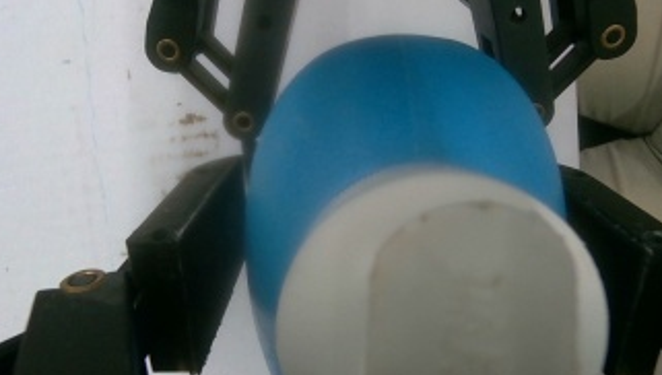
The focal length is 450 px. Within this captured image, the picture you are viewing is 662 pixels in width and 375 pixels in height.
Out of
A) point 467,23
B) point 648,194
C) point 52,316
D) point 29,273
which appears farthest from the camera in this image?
point 648,194

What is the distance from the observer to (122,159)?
0.28m

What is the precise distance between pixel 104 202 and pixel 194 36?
0.24m

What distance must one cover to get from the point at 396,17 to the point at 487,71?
0.675 ft

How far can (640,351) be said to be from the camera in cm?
8.4

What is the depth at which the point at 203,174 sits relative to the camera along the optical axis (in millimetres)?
109

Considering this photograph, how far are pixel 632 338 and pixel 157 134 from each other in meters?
0.26

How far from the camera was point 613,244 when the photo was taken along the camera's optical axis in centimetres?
8.4

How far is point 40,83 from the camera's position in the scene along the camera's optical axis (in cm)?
27.8

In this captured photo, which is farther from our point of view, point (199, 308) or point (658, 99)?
point (658, 99)

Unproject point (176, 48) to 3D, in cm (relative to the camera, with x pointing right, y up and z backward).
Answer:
(-2.9, 2.6, -8.3)

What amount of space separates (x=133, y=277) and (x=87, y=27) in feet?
0.82

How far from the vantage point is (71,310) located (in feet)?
0.24

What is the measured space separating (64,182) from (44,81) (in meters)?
0.06

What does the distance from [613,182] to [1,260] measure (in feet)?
1.66

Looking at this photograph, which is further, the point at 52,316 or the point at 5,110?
the point at 5,110

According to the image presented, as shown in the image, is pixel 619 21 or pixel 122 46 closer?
pixel 619 21

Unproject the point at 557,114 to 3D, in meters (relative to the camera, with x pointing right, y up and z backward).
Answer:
(0.141, 0.045, -0.273)

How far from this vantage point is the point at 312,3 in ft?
0.88

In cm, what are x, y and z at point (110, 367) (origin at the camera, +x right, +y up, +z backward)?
(-3.0, -2.5, -6.3)

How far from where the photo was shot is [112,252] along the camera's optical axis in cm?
28.9

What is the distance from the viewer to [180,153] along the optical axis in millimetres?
281

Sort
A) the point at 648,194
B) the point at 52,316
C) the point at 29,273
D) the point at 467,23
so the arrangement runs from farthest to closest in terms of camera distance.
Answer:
the point at 648,194
the point at 29,273
the point at 467,23
the point at 52,316
